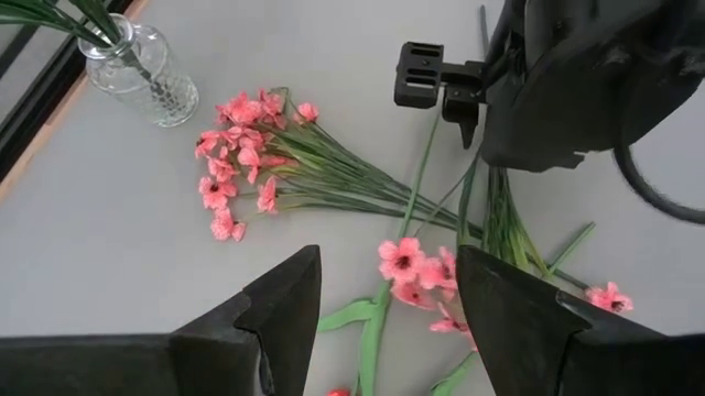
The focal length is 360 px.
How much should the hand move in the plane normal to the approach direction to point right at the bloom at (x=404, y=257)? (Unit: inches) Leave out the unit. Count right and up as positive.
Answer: [+1.2, -3.6]
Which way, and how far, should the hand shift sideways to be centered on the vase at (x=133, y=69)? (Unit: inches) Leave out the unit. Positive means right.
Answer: -7.9
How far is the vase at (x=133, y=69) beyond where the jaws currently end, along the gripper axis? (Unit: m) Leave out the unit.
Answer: 0.226
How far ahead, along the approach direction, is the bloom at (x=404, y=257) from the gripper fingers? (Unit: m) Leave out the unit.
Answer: 0.171
